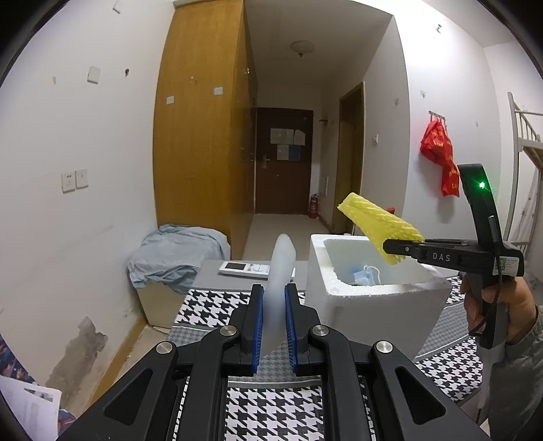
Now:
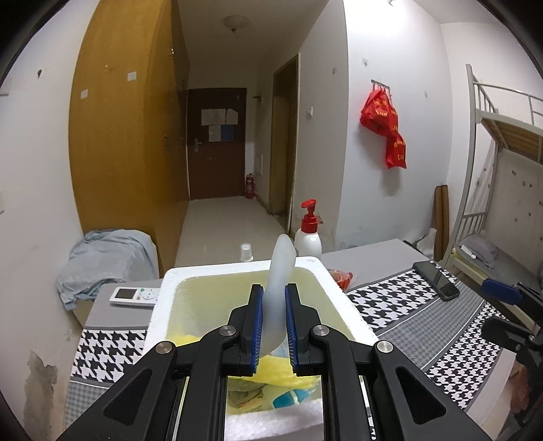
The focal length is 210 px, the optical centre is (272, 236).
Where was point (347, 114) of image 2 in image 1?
[408, 143]
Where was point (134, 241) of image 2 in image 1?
[210, 238]
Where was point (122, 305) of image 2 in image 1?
[230, 275]
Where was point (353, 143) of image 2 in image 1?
[414, 171]
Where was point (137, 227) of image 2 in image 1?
[213, 227]
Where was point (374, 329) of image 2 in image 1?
[428, 308]
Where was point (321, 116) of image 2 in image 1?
[386, 143]
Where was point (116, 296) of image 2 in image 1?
[226, 267]
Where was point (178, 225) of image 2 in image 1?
[245, 233]
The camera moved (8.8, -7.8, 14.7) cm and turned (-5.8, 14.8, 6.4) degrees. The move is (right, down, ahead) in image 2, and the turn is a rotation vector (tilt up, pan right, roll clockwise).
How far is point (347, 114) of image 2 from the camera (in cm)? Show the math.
Match in image 1: (408, 143)
Lens distortion: too large to triangulate
Depth by eye: about 115.8 cm
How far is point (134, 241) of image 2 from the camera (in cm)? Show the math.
Match in image 1: (210, 238)
Lens distortion: too large to triangulate
Depth by eye: about 104.8 cm
